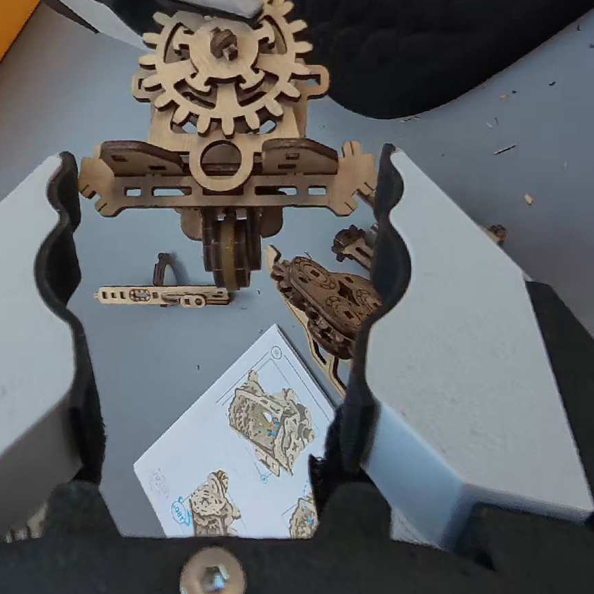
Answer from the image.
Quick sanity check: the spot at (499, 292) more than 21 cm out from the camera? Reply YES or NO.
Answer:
NO
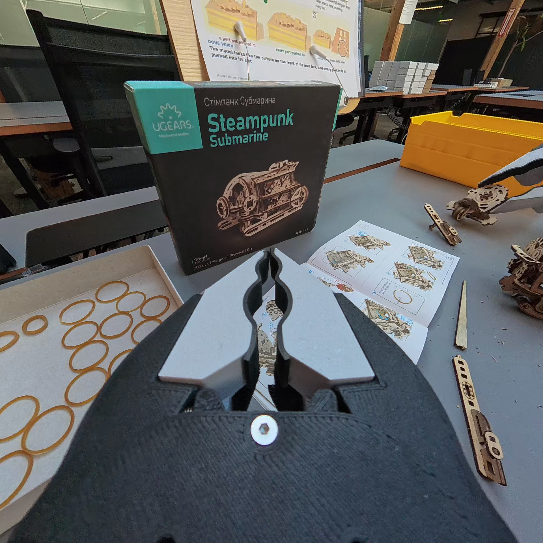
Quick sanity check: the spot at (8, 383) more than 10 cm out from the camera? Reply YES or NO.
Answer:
YES
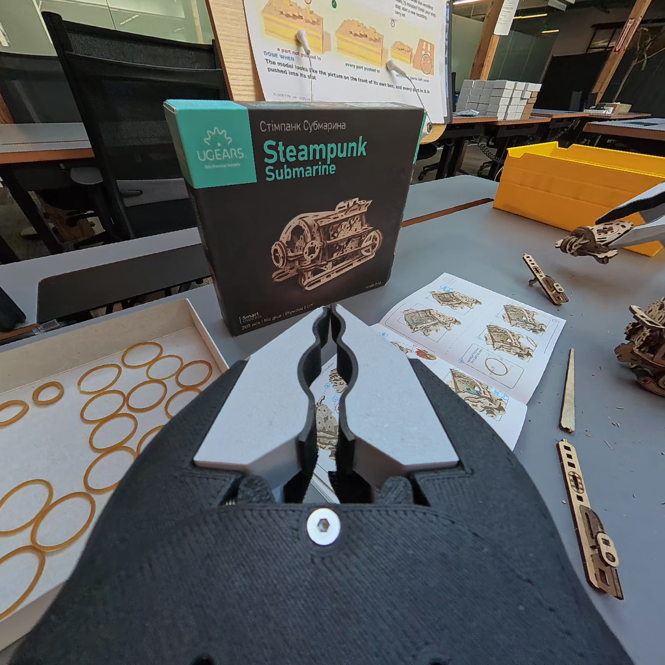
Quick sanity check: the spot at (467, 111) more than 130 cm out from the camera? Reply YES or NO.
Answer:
YES
